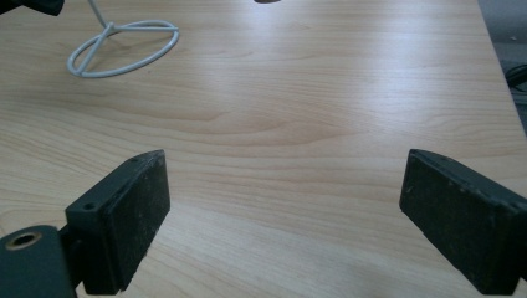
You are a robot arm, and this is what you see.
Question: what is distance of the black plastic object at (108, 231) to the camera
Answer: 7.2 centimetres

